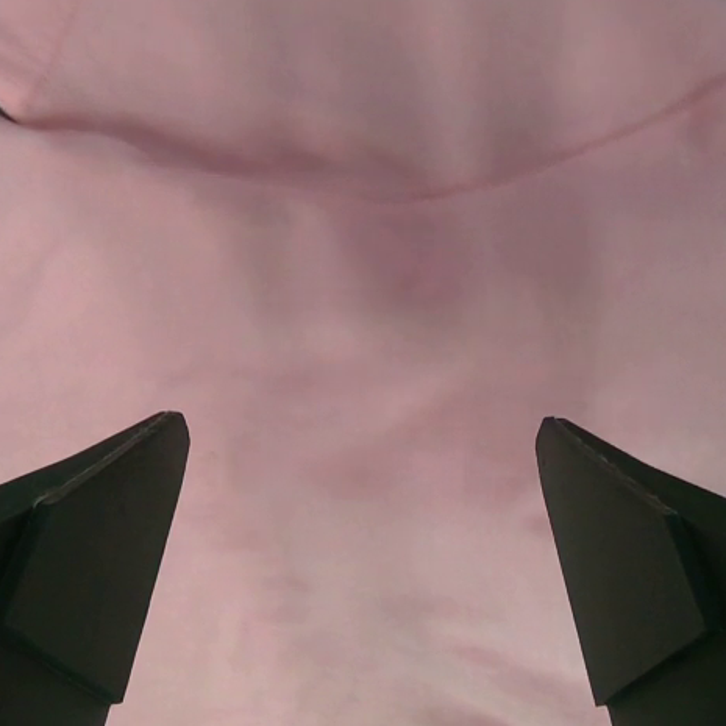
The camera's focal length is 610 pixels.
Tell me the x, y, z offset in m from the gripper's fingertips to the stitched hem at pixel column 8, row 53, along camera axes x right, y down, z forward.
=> (-0.114, -0.114, 0.046)
